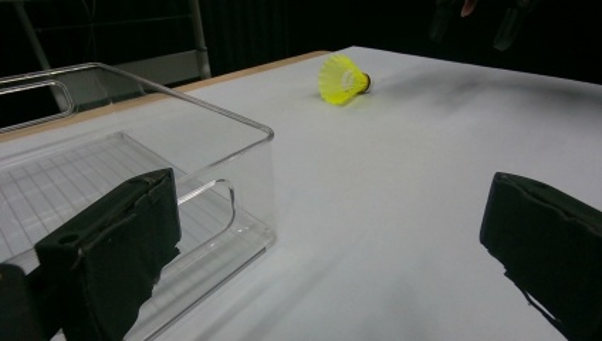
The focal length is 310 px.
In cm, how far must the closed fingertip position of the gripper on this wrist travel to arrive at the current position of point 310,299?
8.5

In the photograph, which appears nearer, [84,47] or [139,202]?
[139,202]

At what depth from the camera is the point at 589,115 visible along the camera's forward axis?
0.387m

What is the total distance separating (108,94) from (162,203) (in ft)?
1.010

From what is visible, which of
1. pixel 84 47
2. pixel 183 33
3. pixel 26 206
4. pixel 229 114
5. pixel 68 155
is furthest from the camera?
pixel 183 33

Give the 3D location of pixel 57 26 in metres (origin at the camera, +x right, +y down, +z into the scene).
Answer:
(-0.963, -0.572, 1.213)

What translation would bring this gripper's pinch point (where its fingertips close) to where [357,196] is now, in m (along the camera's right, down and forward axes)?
(0.035, 0.015, 0.132)

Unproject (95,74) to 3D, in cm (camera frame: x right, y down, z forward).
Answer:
(-21.1, -9.9, 31.6)

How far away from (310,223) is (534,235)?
0.512 ft

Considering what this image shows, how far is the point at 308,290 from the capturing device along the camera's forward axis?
173 mm

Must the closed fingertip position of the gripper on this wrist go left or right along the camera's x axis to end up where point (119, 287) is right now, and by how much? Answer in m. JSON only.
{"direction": "left", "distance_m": 0.047}

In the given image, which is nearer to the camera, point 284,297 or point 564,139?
point 284,297

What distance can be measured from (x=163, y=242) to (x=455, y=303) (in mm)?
159

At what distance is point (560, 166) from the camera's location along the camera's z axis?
28.3 centimetres

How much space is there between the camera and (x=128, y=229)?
2.55 inches

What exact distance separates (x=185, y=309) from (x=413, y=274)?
0.428 ft

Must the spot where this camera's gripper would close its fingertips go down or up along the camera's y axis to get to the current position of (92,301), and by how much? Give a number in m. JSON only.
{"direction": "down", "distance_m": 0.017}

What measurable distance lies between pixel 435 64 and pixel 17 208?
2.058ft

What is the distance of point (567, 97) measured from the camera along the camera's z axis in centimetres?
44.2

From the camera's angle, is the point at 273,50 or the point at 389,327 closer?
the point at 389,327

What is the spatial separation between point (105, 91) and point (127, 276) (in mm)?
328

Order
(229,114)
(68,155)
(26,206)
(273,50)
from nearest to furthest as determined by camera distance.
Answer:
1. (229,114)
2. (26,206)
3. (68,155)
4. (273,50)

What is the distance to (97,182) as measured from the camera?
10.18 inches

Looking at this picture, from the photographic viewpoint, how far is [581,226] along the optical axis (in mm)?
61

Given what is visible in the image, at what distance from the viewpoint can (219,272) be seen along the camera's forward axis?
0.175 m

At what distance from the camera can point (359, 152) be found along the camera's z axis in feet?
0.990

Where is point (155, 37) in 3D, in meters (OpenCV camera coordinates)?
(-0.662, -0.608, 1.403)
